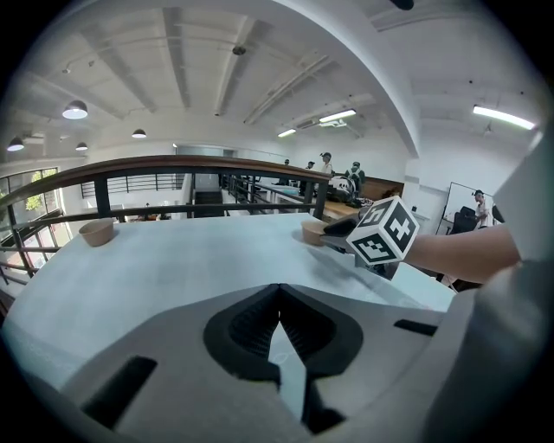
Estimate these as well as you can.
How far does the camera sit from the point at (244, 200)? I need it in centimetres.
It's about 341.8 centimetres away.
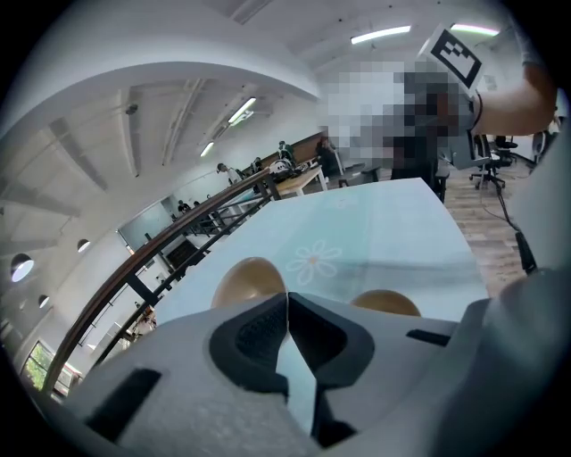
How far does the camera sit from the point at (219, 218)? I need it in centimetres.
It's about 238.5 centimetres away.
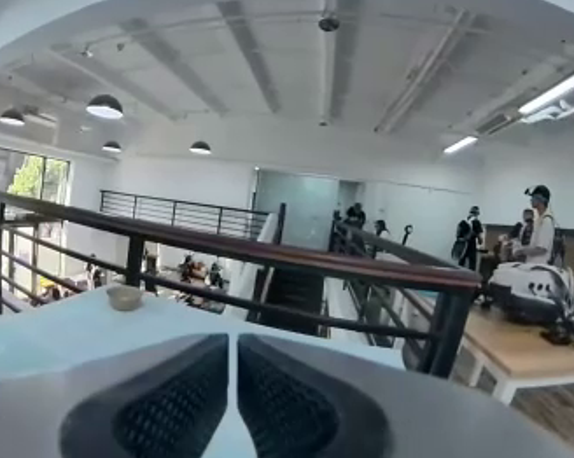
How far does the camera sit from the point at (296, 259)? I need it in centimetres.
It's about 92.4 centimetres away.
